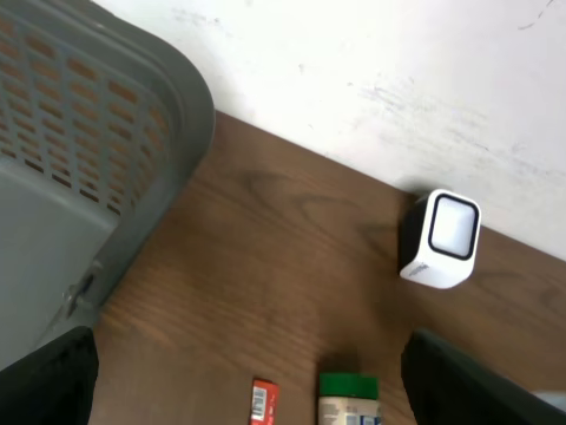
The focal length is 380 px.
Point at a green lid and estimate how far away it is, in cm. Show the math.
Location: (355, 385)
Endpoints: (320, 383), (378, 387)
Apparent size = sqrt((378 - 320)^2 + (387 - 383)^2) = 58 px
Real size ≈ 6.5 cm
Depth = focal length * real size / apparent size = 380 * 6.5 / 58 = 42.6 cm
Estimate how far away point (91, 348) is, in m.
0.10
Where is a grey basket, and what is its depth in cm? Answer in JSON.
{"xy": [40, 117], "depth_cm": 38.0}
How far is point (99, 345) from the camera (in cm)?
42.1
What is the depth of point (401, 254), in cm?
56.7
